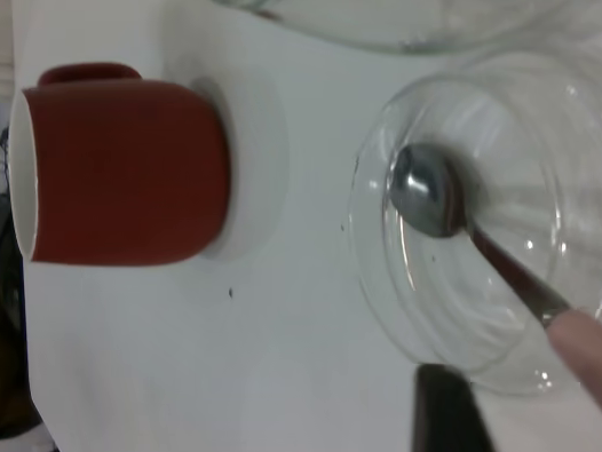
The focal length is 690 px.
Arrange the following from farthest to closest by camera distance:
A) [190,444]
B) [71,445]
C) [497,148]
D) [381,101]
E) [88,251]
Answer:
[71,445] → [190,444] → [88,251] → [381,101] → [497,148]

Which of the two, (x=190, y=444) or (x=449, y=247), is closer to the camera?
(x=449, y=247)

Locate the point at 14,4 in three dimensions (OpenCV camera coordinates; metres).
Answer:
(-0.351, -0.272, 0.849)

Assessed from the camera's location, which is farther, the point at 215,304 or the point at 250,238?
the point at 215,304

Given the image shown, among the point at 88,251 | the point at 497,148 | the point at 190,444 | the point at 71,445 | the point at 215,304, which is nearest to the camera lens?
the point at 497,148

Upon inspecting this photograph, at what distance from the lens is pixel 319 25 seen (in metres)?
0.253

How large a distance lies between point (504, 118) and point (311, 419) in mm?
150

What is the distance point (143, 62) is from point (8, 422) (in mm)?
1658

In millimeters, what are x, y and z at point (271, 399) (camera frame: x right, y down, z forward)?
(-13, 76, 306)

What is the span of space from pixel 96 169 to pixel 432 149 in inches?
5.97

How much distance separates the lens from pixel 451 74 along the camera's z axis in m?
0.196

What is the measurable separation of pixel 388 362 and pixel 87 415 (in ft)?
1.587

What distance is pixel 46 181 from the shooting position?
0.919ft

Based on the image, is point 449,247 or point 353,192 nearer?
point 449,247

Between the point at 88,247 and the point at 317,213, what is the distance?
11.0 cm

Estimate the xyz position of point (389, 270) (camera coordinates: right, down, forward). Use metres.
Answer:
(0.029, 0.014, 0.226)

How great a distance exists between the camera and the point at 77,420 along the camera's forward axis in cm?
67.7

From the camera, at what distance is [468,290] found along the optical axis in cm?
19.6

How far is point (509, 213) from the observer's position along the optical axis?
18.1 centimetres

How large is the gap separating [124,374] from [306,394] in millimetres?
275

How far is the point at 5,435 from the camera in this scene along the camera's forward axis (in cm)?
188.9

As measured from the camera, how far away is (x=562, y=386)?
0.171 metres

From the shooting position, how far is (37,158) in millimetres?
280
